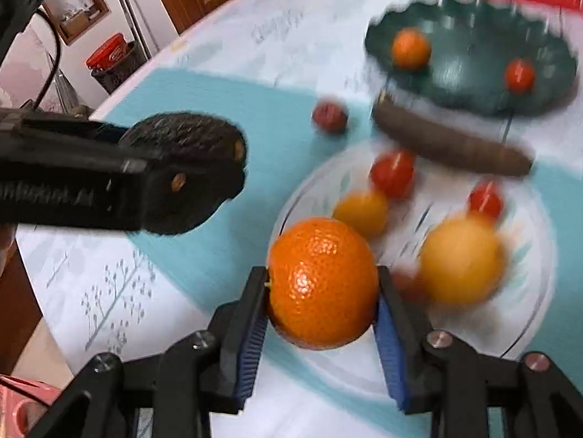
Input: If you cut the picture in two and binned the half without the part of the white plate seen at (521, 275), which half, left or right, did you bin?
Output: left
Input: Pushing a blind up over this picture from the bottom, which disappears first: the small yellow fruit seen at (362, 214) or the orange tangerine seen at (322, 283)?
Output: the orange tangerine
Input: If a lamp at the camera lit two equally pale objects, which would get more light, the small yellow fruit seen at (362, 214) or the orange tangerine seen at (322, 283)?
Output: the orange tangerine
Input: If the camera pans right, does the white plate seen at (521, 275) leave the frame later or earlier than whatever is at the centre right now?
Output: later
